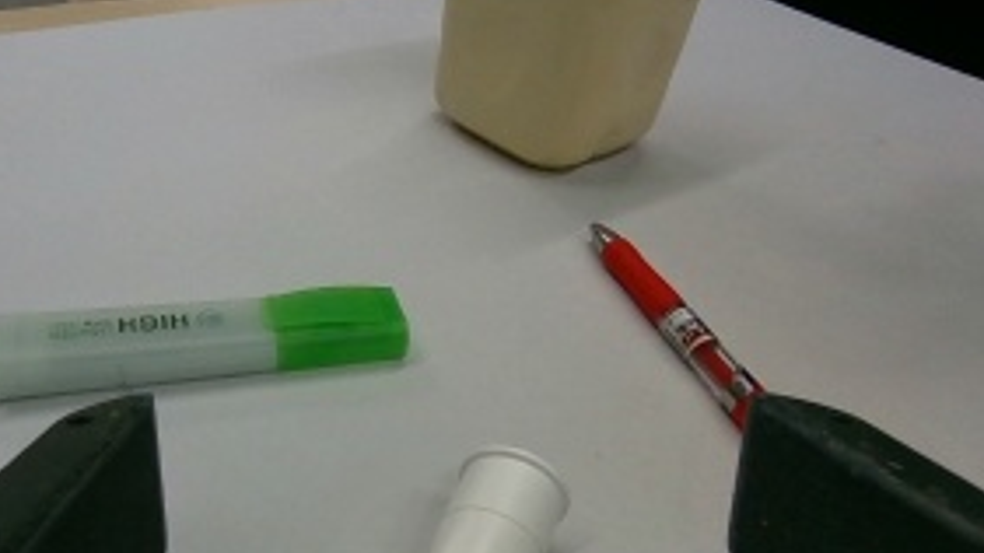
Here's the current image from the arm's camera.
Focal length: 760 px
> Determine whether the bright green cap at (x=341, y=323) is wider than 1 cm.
yes
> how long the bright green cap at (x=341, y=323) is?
Probably 3.8 cm.
